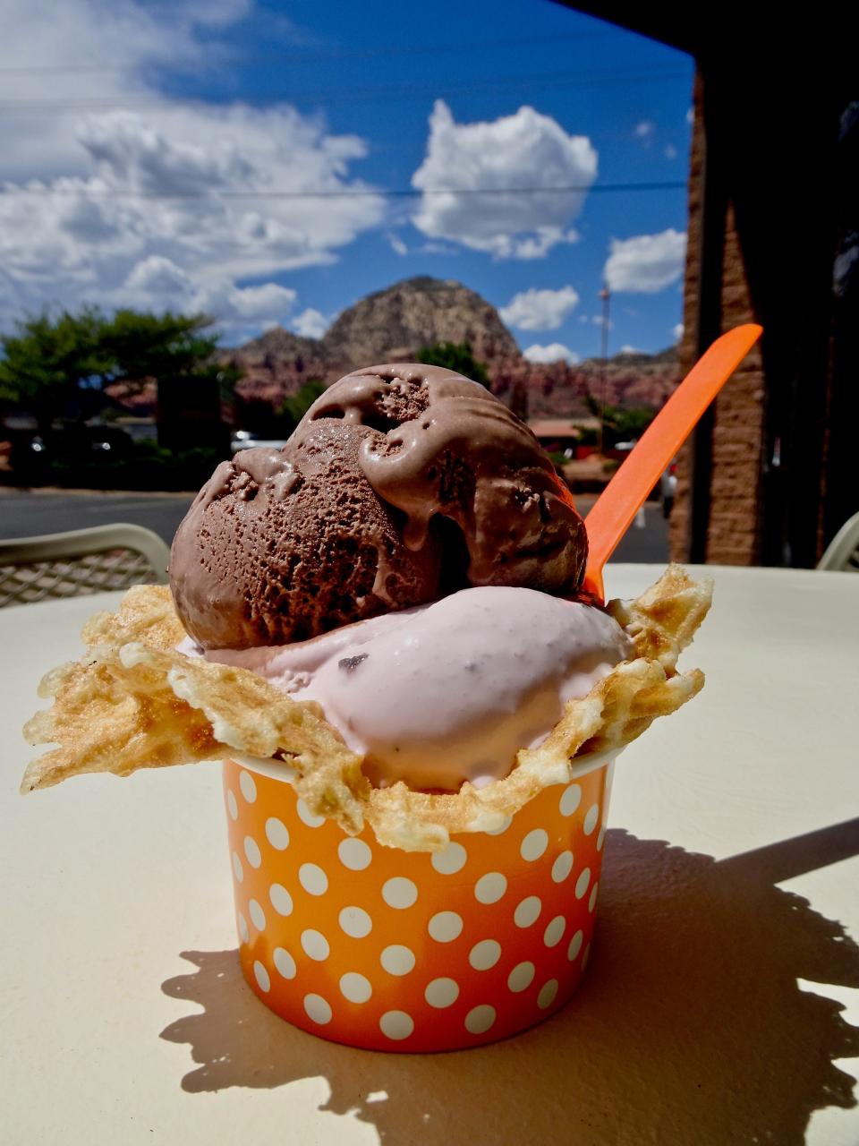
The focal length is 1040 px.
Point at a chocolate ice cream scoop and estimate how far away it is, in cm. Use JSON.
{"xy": [373, 512], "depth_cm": 21.8}
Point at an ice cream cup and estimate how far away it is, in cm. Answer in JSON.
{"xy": [416, 913], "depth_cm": 19.8}
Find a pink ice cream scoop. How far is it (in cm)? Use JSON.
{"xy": [449, 679], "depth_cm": 19.0}
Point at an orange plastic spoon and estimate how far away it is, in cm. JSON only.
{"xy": [659, 447], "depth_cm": 26.0}
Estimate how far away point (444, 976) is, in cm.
20.0
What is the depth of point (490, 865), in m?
0.20
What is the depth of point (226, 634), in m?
0.22
